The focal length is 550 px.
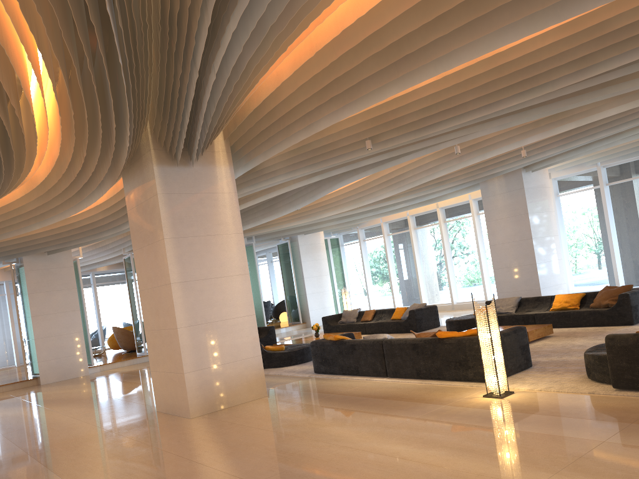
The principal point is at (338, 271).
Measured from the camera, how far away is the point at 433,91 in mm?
7325

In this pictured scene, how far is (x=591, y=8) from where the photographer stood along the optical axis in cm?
468

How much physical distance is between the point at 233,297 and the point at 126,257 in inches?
424

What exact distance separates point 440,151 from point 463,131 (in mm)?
2704

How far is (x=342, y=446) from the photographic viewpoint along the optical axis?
17.3 feet

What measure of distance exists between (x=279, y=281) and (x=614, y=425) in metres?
22.9

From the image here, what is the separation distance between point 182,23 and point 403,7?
1919 mm

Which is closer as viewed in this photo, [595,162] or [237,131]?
[237,131]

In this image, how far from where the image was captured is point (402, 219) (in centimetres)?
2031

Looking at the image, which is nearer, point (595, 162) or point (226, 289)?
point (226, 289)

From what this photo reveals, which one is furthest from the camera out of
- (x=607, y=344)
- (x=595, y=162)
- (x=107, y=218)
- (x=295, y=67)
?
(x=595, y=162)

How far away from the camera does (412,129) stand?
814 centimetres

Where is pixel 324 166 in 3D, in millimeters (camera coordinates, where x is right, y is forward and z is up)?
(-234, 9322, 1773)

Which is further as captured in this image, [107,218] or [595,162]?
[595,162]

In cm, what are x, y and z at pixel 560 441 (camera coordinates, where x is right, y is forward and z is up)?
(179, 447, -138)

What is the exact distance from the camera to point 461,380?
720cm

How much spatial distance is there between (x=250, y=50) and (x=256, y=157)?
3.55 metres

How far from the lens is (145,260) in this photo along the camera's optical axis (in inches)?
323

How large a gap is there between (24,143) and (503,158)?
30.5 ft

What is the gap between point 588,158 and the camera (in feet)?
47.2

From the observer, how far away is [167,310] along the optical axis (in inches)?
307

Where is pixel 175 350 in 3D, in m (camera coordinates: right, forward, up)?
(-2.27, 7.71, -1.10)

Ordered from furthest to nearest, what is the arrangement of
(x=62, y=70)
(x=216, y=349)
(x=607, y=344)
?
(x=216, y=349), (x=607, y=344), (x=62, y=70)
